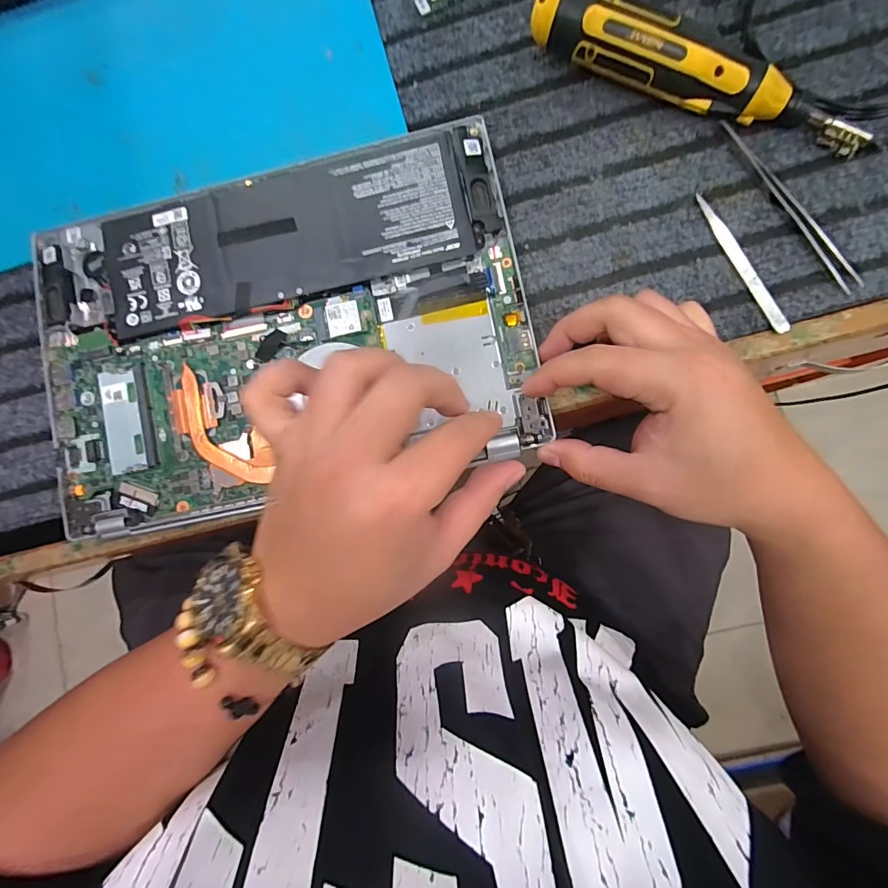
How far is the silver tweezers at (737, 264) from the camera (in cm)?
27.5
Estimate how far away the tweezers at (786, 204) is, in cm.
27.4
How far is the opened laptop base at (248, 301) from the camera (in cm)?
28.8
